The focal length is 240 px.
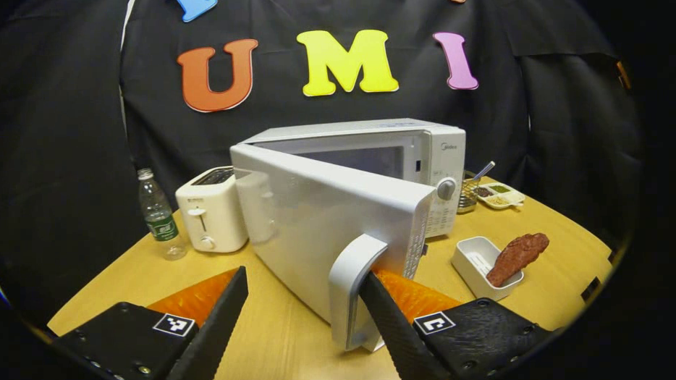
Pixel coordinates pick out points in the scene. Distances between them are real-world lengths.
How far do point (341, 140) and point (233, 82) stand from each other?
59.8 centimetres

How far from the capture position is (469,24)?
0.689 metres

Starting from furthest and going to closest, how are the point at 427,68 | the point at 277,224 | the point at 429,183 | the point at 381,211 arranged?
the point at 427,68
the point at 429,183
the point at 277,224
the point at 381,211

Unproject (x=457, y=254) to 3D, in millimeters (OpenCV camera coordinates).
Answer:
(216, 133, 360)

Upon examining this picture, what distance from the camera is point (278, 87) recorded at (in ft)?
2.396

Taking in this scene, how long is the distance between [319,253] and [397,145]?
0.275 metres

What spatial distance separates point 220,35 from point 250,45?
0.468 ft

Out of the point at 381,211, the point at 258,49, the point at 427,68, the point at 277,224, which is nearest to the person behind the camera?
the point at 381,211

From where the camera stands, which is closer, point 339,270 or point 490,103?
point 339,270

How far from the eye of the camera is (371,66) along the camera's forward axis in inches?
29.69

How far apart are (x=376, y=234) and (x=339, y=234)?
3.8 centimetres

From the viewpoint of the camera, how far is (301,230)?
22.4cm

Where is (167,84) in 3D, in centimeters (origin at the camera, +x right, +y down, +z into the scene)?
(-64.0, -44.8, 61.3)

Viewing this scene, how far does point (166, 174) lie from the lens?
2.437 ft

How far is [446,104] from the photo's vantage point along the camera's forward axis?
32.03 inches

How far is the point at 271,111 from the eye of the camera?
29.65 inches

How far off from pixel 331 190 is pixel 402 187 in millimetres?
52

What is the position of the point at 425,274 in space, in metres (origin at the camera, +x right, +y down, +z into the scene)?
(0.160, 0.172, 0.368)

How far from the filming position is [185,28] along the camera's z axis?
1.810 feet

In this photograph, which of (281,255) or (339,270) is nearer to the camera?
(339,270)

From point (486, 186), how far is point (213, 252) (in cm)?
81.7

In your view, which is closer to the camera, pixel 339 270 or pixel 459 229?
pixel 339 270

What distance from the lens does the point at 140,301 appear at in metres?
0.256
